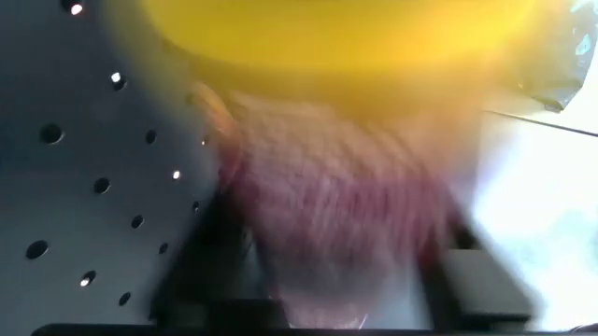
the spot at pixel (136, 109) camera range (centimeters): 10.1
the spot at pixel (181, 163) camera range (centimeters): 12.9
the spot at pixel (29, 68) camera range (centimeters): 7.0
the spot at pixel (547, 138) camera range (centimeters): 29.5
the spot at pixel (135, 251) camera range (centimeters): 12.1
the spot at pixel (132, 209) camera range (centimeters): 11.2
